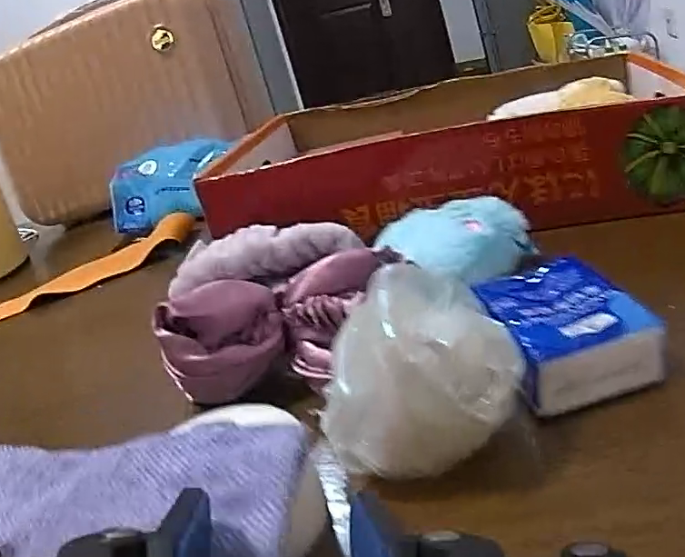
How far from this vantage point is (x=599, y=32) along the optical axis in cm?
223.0

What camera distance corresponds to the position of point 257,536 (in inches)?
5.42

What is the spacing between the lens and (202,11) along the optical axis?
27.03 inches

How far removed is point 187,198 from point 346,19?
4.489 metres

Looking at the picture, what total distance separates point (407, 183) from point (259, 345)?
15.4 cm

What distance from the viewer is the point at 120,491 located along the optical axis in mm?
156

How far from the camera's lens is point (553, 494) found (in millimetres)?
194

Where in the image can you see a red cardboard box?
[460,182]

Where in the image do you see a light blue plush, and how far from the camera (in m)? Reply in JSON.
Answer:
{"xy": [460, 232], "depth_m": 0.312}

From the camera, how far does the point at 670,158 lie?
0.352 m

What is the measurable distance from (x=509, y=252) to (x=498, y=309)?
6.4 cm

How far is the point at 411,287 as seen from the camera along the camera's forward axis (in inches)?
8.34

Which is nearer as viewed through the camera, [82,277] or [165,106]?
[82,277]

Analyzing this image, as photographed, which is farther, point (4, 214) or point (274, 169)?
point (4, 214)

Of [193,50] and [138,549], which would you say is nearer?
[138,549]

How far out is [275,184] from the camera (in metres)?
0.404

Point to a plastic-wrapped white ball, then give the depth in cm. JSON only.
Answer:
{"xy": [414, 391], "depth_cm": 19.6}

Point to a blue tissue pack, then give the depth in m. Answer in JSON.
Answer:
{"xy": [578, 327], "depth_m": 0.230}

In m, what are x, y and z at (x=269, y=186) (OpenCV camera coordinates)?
(-0.044, -0.056, 0.405)

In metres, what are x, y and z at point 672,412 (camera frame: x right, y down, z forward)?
(0.117, 0.044, 0.214)

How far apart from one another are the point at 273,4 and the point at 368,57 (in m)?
0.805
